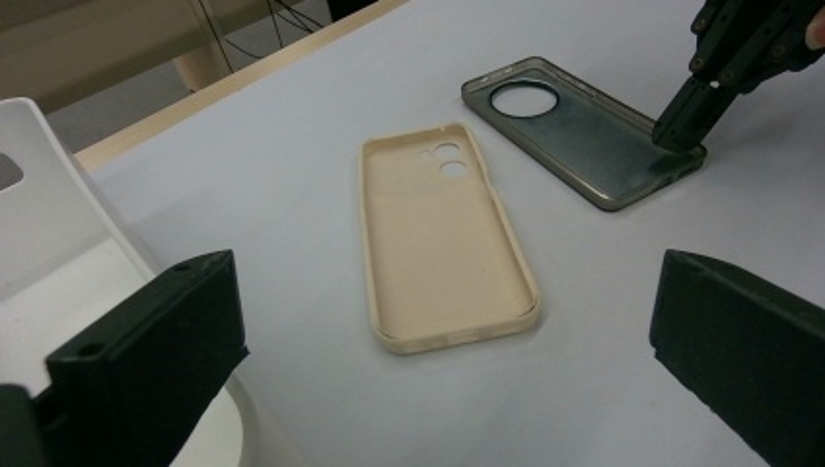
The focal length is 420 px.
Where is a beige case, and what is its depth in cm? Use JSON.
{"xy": [450, 285], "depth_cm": 22.2}
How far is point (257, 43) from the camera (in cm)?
206.6
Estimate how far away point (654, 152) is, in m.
0.27
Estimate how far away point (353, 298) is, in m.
0.23
